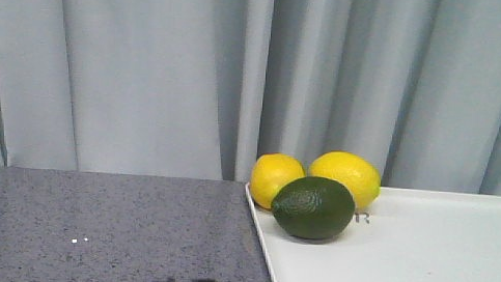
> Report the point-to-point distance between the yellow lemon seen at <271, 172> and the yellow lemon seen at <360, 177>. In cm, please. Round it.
~10 cm
